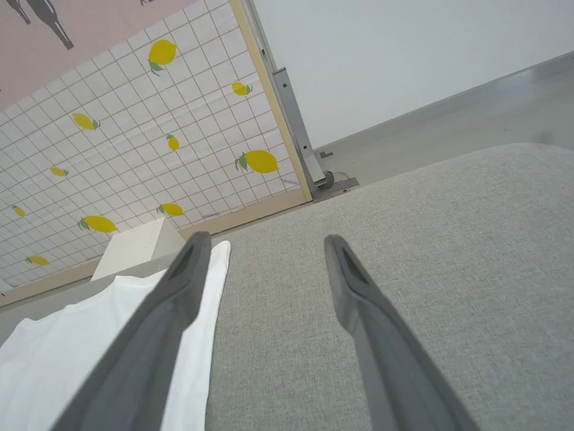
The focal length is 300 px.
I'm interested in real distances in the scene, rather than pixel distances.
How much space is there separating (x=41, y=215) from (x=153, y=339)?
1141 mm

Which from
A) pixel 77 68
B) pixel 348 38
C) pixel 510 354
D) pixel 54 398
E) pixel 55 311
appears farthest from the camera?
pixel 348 38

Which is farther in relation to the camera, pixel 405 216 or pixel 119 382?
pixel 405 216

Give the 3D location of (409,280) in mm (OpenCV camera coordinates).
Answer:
(104, 56, 264)

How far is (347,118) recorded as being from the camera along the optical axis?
0.999m

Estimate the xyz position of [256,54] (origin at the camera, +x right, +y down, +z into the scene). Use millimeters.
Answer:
(-72, -381, 683)

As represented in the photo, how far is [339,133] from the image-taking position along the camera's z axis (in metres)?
1.030

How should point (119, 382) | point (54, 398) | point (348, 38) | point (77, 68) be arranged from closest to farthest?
point (119, 382) < point (54, 398) < point (77, 68) < point (348, 38)

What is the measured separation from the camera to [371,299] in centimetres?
8.3

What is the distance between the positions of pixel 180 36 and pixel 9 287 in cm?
125.1

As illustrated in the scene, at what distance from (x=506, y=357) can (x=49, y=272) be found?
4.559 feet

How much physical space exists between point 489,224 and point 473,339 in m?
0.118

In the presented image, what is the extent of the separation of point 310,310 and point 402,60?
90.2cm

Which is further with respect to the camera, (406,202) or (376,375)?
(406,202)

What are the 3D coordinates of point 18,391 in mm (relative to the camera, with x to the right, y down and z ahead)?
(-312, 206, 300)

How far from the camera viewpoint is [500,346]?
0.684 ft

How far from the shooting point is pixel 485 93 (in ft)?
3.296

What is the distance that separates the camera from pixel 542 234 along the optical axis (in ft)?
0.867

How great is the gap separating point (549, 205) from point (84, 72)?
0.884 metres

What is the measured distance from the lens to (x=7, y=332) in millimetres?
426

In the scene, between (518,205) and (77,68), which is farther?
(77,68)

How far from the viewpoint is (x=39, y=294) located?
1157 millimetres

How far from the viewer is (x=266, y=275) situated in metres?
0.322
